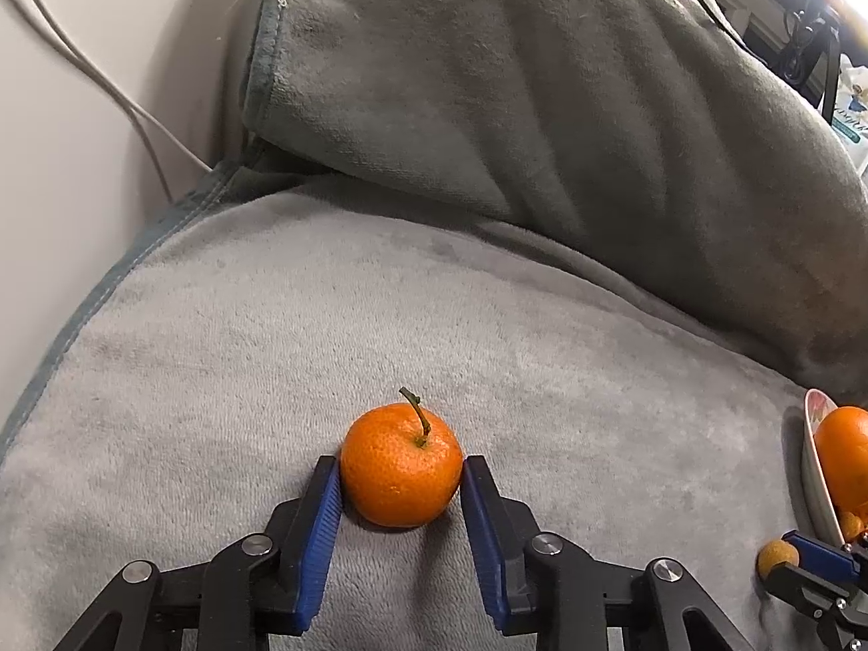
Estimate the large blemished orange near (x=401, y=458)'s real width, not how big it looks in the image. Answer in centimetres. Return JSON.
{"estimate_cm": 3.5}
